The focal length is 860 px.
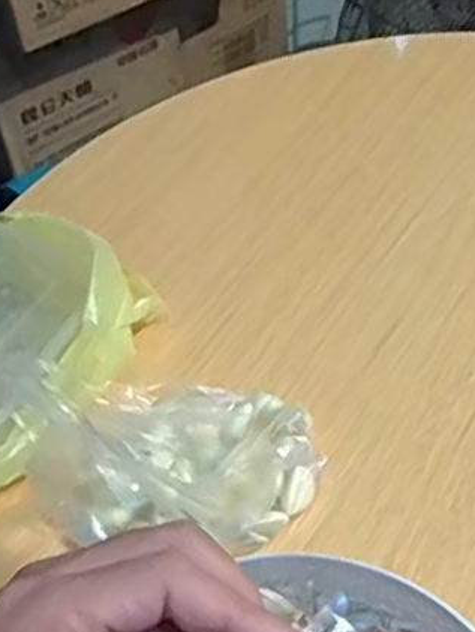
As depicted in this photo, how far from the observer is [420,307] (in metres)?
0.623

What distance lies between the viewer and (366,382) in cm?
58.1

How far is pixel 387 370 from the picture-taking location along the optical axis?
586mm

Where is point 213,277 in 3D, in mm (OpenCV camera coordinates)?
(-18, -29, 672)

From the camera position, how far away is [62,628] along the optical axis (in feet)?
0.809

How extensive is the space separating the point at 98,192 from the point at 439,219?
292 millimetres

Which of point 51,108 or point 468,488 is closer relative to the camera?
point 468,488

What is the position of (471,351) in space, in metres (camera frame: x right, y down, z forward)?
(0.164, 0.025, 0.588)

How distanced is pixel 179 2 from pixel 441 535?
824 mm

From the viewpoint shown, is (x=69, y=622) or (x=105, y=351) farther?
(x=105, y=351)

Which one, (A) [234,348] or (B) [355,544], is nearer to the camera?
(B) [355,544]

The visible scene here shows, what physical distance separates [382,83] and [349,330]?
33.0 cm

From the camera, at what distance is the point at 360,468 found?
1.751ft

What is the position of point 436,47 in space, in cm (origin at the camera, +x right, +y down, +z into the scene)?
(20.2, -27.1, 86.8)

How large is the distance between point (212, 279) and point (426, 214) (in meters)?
0.182

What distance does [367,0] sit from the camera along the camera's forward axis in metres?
1.268

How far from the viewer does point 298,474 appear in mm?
513

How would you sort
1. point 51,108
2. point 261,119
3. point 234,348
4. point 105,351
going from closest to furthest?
point 105,351
point 234,348
point 261,119
point 51,108

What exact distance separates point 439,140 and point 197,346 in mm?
311

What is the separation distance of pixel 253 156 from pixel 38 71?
1.128 feet

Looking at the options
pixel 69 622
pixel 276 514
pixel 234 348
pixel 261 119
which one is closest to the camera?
pixel 69 622

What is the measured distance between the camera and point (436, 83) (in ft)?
2.718

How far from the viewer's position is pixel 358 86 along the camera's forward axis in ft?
2.747
